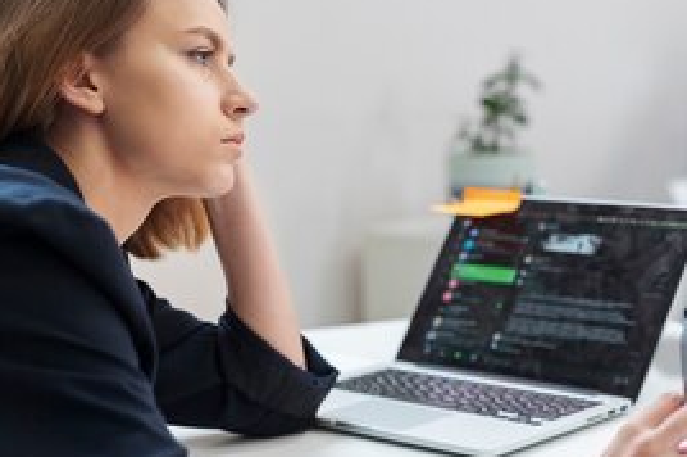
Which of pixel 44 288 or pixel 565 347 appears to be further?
pixel 565 347

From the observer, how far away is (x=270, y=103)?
3.64 m

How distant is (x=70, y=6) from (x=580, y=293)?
67 cm

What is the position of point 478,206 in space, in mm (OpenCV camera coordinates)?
(172, -28, 1634)

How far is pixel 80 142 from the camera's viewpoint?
47.2 inches

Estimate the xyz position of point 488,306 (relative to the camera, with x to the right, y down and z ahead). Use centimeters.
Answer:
(18, 10, 159)

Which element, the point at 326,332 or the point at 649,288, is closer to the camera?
the point at 649,288

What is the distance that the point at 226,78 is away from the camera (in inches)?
48.8

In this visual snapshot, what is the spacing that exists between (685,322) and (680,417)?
18 centimetres

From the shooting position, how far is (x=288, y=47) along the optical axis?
3.65 meters

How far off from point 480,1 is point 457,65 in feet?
0.70

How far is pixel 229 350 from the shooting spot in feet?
4.65

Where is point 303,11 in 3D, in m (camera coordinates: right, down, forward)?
(-0.11, -0.61, 3.66)

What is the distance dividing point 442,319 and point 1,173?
2.39 feet

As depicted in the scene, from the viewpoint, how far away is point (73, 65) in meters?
1.16

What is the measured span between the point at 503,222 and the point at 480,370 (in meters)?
0.20

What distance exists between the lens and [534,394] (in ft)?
4.71

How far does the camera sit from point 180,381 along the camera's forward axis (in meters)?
1.40

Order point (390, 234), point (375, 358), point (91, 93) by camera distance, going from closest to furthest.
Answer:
point (91, 93) < point (375, 358) < point (390, 234)

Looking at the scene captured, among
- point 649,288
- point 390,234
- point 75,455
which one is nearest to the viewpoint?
point 75,455

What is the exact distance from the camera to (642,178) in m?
4.30

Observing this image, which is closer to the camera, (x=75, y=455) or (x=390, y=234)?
(x=75, y=455)

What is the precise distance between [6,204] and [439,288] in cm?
83
